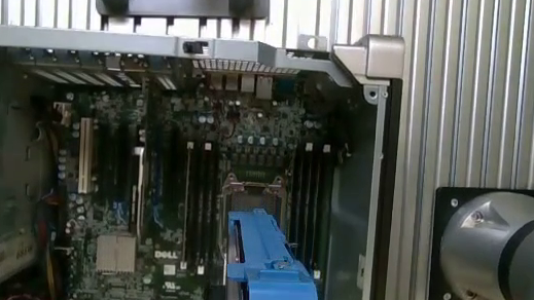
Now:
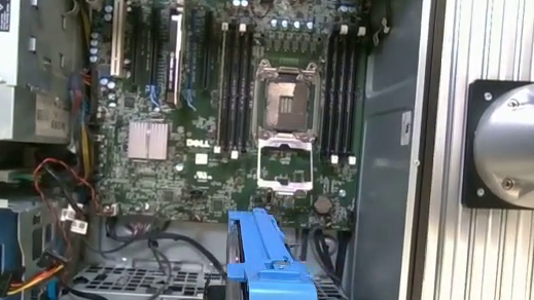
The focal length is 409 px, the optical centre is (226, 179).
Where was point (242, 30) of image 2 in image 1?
[207, 149]
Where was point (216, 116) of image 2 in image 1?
[183, 229]
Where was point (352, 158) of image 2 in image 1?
[317, 272]
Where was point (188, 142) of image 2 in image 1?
[157, 253]
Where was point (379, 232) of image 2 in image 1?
out of view
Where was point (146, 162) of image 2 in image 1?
[115, 274]
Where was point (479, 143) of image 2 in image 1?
[446, 248]
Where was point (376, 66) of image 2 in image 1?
[341, 181]
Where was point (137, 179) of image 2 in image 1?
[106, 289]
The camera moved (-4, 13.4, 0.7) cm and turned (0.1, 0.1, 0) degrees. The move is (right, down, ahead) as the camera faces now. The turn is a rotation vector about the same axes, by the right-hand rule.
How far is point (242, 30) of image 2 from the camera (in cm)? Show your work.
Same point in image 1: (207, 149)
Lens distortion: small
With the camera's turn undone = (207, 149) rotated by (-0.1, -0.1, 0) degrees = (206, 150)
Disparity in y = 150 - 30 = 120 px
Pixels from centre = 150 - 179 = -29 px
Depth = (focal length * move down - pixels from centre * move ahead) / disparity = (409 * 13.4 - (-29) * 0.7) / 120 = (5480.6 - (-20.3)) / 120 = 5500.9 / 120 = 45.8 cm
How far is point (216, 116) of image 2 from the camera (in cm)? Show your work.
Same point in image 1: (183, 229)
Lens distortion: small
With the camera's turn undone = (183, 229) rotated by (-0.1, -0.1, 0) degrees = (182, 230)
Disparity in y = 230 - 116 = 114 px
Pixels from centre = 230 - 179 = 51 px
Depth = (focal length * move down - pixels from centre * move ahead) / disparity = (409 * 13.4 - 51 * 0.7) / 114 = (5480.6 - 35.7) / 114 = 5444.9 / 114 = 47.8 cm
